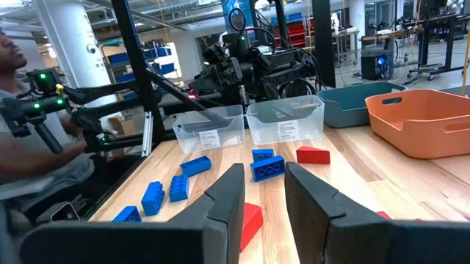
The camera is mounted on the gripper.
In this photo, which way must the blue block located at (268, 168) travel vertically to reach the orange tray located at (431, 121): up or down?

up

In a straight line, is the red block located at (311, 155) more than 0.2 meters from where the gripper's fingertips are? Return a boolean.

true

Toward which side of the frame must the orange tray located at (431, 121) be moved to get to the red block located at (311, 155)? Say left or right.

left

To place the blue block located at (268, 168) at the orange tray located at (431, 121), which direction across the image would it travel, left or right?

right

